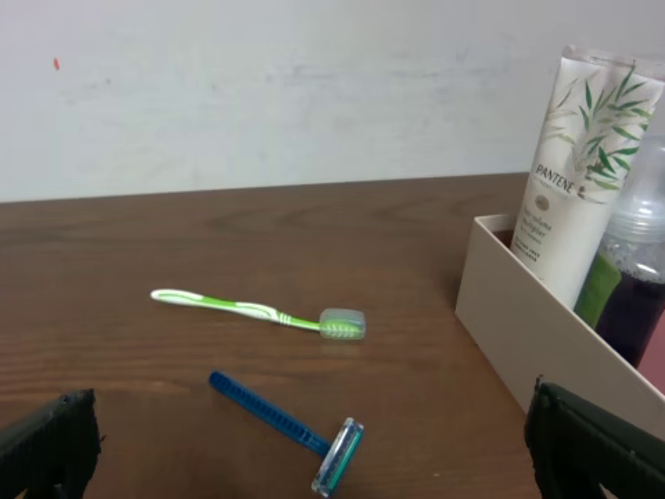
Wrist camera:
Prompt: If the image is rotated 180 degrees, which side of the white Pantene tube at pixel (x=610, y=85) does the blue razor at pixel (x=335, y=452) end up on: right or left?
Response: Right.

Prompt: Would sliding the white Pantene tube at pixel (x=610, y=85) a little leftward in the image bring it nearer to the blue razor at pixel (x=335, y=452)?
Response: Yes.

